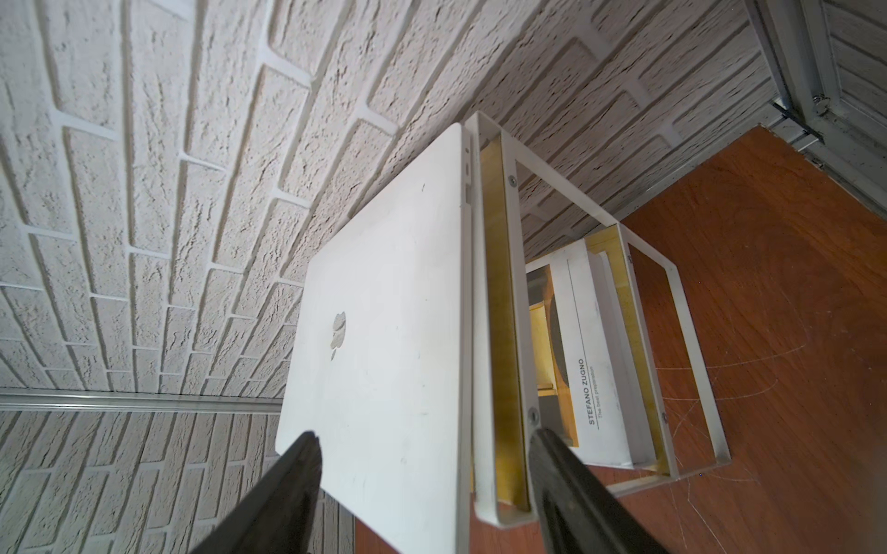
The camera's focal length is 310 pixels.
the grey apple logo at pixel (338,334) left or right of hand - Left
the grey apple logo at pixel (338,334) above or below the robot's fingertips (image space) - Above
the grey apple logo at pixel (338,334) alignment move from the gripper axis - Left: 8.1 centimeters, down: 7.7 centimeters
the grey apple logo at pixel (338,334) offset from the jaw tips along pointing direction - 15.7 centimeters
